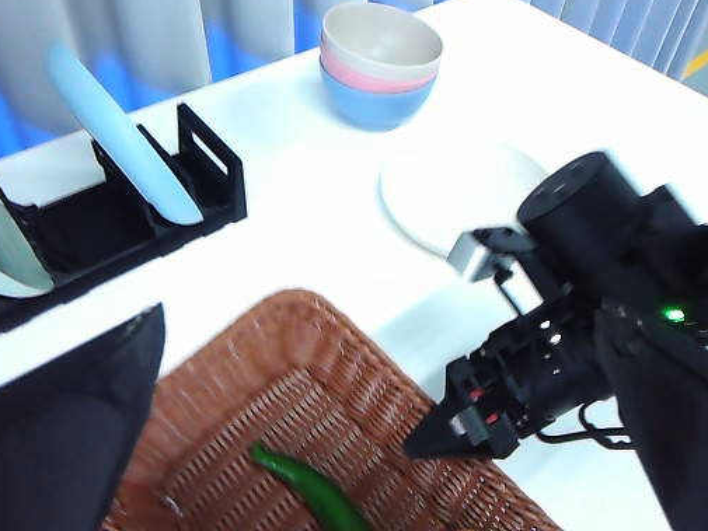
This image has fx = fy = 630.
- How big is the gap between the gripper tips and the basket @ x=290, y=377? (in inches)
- about 16.0 inches
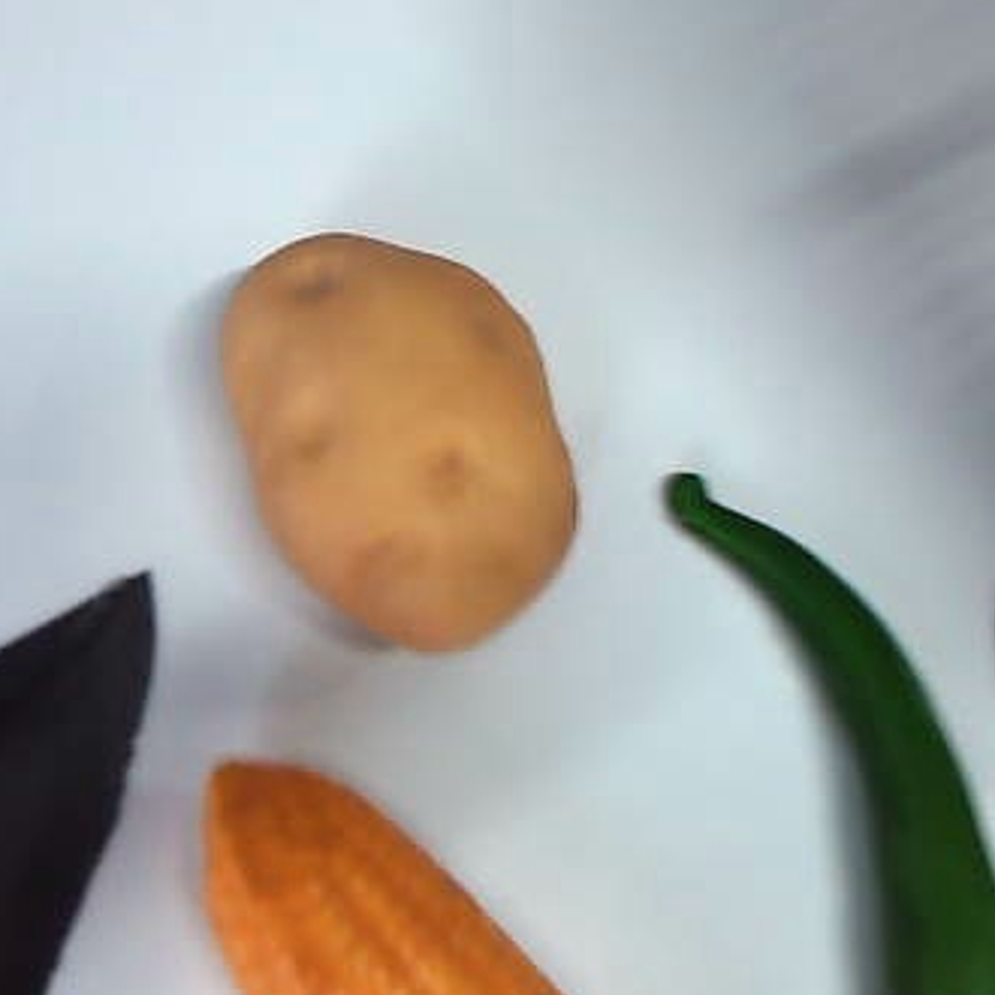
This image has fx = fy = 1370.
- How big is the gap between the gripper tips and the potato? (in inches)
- about 5.3 inches
